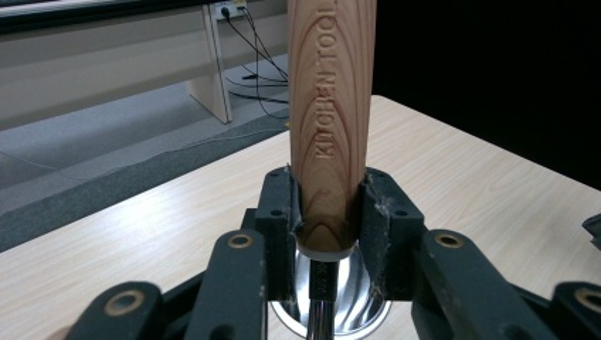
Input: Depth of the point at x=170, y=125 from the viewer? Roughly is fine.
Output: 1.9 meters
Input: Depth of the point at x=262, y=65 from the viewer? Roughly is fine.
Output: 2.3 meters
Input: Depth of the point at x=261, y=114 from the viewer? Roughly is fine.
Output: 2.0 meters
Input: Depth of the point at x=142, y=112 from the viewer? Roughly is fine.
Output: 2.0 meters
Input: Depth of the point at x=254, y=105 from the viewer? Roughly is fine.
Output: 2.1 meters
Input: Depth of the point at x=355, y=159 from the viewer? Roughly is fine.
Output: 0.1 meters
